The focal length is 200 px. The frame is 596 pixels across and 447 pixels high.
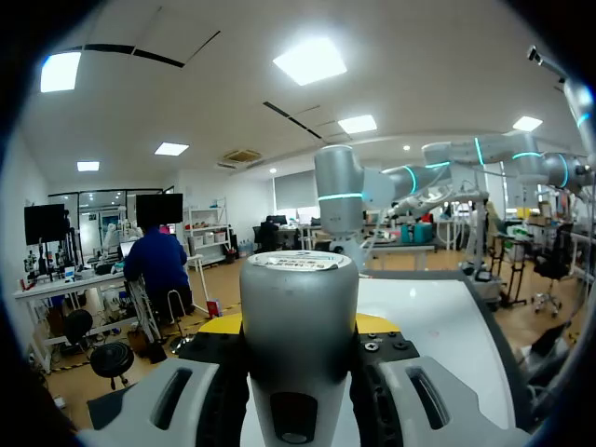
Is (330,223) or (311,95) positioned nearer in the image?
(330,223)

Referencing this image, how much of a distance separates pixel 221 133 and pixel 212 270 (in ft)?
9.699

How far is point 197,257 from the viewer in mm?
1855

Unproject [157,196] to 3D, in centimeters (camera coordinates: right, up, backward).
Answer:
(-163.2, 38.5, -175.9)

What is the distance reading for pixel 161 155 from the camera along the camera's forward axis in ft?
10.101

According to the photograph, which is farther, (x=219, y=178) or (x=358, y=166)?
(x=219, y=178)

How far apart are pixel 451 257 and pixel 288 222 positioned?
4508 mm

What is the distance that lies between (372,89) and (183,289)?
3049mm

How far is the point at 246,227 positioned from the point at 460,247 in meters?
5.879

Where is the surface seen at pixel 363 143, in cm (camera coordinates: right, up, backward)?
(132.1, 189.6, -384.8)

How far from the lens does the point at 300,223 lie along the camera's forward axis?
578.9 centimetres

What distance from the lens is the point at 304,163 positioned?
507.0 cm

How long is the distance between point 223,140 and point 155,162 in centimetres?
182.2

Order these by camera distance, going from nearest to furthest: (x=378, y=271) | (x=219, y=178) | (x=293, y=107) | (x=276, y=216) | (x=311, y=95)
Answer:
(x=378, y=271), (x=311, y=95), (x=293, y=107), (x=219, y=178), (x=276, y=216)

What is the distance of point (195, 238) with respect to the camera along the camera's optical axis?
4.232 metres

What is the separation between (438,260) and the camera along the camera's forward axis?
3.232 metres

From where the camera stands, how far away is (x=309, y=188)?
5578 mm

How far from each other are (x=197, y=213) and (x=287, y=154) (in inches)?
106.79

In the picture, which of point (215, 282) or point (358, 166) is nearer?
point (358, 166)

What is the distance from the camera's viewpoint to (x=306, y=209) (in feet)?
18.632

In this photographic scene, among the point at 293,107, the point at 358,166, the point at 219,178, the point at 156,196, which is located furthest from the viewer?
the point at 219,178

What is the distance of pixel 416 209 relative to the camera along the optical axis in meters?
1.601

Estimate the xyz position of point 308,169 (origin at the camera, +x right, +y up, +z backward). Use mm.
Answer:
(169, 1768, -5515)
